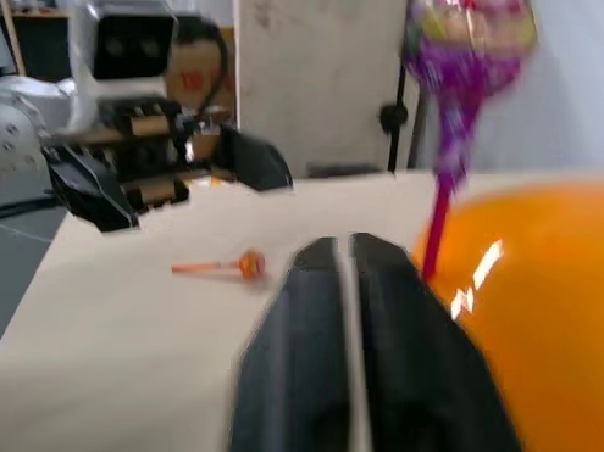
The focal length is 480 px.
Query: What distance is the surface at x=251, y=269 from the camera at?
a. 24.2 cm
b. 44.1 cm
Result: b
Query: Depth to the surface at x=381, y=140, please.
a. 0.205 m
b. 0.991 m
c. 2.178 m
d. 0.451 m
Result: b
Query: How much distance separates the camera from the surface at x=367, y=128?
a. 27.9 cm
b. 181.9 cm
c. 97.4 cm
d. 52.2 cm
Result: c
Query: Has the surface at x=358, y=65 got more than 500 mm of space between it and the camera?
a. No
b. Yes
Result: b
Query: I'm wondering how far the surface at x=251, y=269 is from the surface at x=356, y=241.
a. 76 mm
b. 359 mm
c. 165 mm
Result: b
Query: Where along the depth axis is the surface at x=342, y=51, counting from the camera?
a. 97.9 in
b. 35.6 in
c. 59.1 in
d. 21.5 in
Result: b
